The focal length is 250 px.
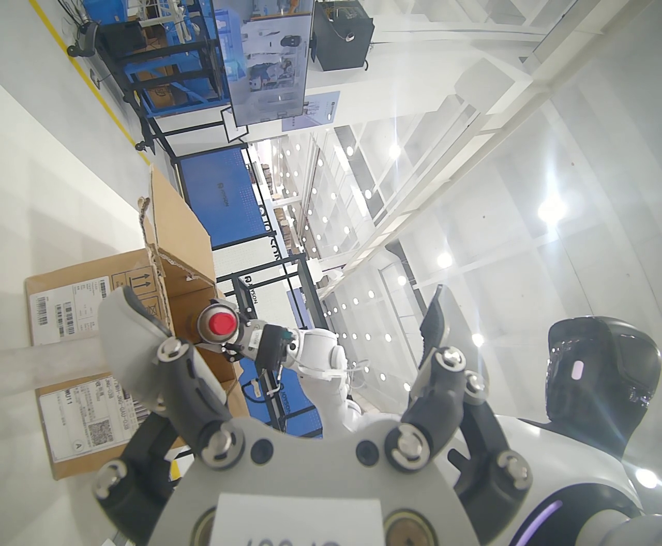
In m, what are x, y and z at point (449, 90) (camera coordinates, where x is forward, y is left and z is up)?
(3.982, -2.240, 3.155)

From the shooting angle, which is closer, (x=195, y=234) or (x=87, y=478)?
(x=87, y=478)

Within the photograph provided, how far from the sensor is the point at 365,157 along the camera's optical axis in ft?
17.360

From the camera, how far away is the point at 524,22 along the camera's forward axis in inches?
123.27

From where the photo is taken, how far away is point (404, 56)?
3.354 m

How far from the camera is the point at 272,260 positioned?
11.214 ft

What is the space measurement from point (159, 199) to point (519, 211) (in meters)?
6.163

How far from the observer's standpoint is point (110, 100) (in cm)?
208.6

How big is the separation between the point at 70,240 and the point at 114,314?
429 millimetres

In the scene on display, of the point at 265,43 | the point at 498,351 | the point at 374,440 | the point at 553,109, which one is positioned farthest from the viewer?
the point at 498,351

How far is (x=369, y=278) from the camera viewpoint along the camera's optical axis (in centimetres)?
662.5

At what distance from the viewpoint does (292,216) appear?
5.963 meters

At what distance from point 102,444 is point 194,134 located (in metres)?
4.099

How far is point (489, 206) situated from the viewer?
4.914 m

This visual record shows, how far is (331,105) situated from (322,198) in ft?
8.408

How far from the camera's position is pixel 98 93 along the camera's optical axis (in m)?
1.871

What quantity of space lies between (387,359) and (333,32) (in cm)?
646.5

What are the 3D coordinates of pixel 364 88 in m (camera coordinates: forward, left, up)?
(3.464, -0.702, 2.728)

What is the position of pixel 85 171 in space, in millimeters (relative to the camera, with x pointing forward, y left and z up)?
(444, 441, 202)

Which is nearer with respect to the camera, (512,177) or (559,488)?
(559,488)

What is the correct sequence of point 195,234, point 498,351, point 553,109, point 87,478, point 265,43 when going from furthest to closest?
point 498,351
point 553,109
point 265,43
point 195,234
point 87,478

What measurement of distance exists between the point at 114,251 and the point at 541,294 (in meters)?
6.179
